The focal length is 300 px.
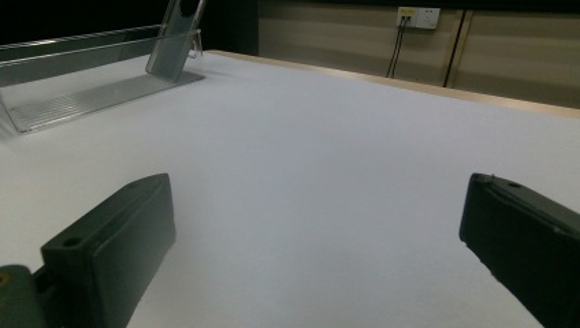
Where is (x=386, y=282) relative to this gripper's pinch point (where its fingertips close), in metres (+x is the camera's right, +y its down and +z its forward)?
(0.044, 0.058, 0.050)

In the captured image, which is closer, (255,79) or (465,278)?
(465,278)

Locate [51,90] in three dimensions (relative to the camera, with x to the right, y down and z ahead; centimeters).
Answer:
(-26.2, -8.0, 32.4)

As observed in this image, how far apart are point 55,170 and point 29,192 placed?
0.101 feet

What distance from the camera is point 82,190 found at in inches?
9.27

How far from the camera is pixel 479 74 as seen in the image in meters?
1.344

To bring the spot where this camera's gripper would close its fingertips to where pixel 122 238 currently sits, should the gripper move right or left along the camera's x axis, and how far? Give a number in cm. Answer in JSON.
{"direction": "left", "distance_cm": 4.3}

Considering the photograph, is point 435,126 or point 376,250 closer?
point 376,250

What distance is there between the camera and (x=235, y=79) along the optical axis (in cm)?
46.6

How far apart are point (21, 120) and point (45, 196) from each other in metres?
0.146

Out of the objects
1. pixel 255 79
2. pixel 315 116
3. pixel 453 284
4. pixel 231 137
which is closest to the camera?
pixel 453 284

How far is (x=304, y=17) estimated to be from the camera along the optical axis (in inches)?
62.25

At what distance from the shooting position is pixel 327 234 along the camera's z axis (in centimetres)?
19.3

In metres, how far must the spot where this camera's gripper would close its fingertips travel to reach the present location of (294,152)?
0.167

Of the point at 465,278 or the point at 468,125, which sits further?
the point at 468,125

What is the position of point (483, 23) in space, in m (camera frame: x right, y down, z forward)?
(0.821, -0.592, 1.247)

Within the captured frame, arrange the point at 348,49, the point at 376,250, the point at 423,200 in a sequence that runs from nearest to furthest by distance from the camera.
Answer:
the point at 376,250 < the point at 423,200 < the point at 348,49

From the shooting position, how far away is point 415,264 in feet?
0.560

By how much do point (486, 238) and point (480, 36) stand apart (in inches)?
60.09

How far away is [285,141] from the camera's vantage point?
11.71 inches

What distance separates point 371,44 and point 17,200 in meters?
1.532

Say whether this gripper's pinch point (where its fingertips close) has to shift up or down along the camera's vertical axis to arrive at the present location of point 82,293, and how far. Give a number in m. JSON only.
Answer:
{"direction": "down", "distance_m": 0.017}

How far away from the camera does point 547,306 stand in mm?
68

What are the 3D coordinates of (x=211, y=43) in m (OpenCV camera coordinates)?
(-0.334, -0.516, 1.266)

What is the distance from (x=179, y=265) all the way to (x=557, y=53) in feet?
5.223

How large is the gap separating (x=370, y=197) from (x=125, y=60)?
0.344 meters

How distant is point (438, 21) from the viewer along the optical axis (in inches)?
51.19
